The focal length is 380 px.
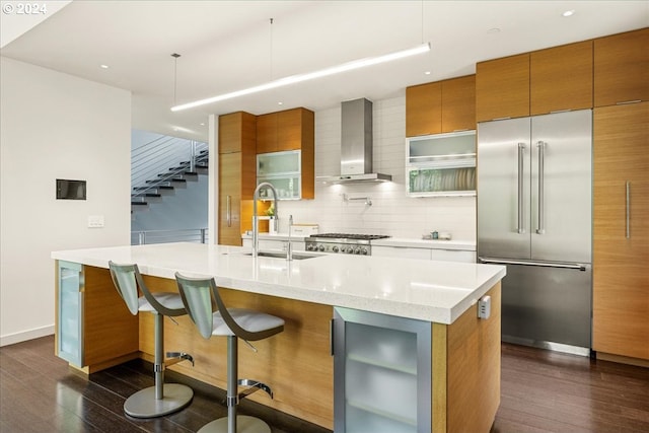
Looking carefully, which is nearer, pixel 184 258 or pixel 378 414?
pixel 378 414

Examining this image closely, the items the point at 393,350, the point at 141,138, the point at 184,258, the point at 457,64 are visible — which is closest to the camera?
the point at 393,350

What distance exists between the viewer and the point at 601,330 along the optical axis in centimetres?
338

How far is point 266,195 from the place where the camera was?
240 inches

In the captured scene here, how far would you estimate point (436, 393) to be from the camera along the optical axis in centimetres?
145

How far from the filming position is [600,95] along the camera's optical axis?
3383 mm

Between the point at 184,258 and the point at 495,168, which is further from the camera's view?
the point at 495,168

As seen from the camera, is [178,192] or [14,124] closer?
[14,124]

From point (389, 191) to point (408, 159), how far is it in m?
0.65

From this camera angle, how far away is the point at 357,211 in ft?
18.2

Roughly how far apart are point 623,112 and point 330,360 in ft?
10.9

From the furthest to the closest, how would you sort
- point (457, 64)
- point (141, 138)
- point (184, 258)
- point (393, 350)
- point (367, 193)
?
point (141, 138), point (367, 193), point (457, 64), point (184, 258), point (393, 350)

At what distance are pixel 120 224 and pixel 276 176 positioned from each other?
89.5 inches

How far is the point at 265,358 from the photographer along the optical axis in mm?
2418

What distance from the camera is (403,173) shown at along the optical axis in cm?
516

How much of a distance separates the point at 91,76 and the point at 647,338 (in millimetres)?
6222

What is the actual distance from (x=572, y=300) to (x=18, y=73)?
6.00m

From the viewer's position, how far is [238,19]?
10.1 ft

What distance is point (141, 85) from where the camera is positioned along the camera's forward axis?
15.7 feet

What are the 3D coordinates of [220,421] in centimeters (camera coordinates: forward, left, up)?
(229, 63, -124)

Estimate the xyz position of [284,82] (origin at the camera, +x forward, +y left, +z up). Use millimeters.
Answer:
(3160, 336, 1122)

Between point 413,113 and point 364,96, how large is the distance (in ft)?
2.60

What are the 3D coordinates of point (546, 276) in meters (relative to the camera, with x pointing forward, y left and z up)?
(3.62, -2.13, -0.57)
